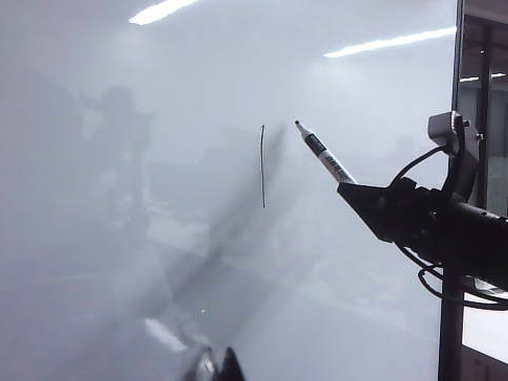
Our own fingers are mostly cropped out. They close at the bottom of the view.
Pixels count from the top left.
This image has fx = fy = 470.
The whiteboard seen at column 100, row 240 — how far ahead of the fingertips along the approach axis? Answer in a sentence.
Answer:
The axial distance from the jaws to the whiteboard is 30.3 cm.
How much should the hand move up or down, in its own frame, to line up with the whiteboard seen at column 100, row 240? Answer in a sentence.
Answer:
The up/down move of the end effector in its own frame that lines it up with the whiteboard seen at column 100, row 240 is 19.6 cm down.
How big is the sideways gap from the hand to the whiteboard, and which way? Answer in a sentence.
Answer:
Measured sideways from the fingers, the position of the whiteboard is 14.8 cm to the left.
